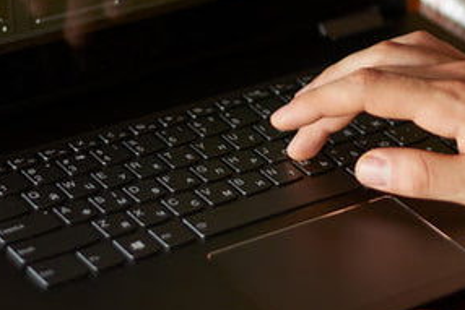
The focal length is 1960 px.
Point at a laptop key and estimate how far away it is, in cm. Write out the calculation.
Location: (270, 203)
Opposite edges: (191, 226), (353, 179)
Span in the image = √((353 − 191)² + (226 − 179)²) = 169 px
Physical span ≈ 8.8 cm
Depth = focal length × physical span ÷ span in the image = 1960 × 8.8 ÷ 169 = 102.1 cm
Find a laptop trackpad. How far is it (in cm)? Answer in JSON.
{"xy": [347, 268], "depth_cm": 97.1}
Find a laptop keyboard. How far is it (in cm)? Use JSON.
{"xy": [161, 185], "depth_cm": 102.1}
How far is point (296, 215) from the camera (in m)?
1.009
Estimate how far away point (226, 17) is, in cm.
116.3
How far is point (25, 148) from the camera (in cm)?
106.8
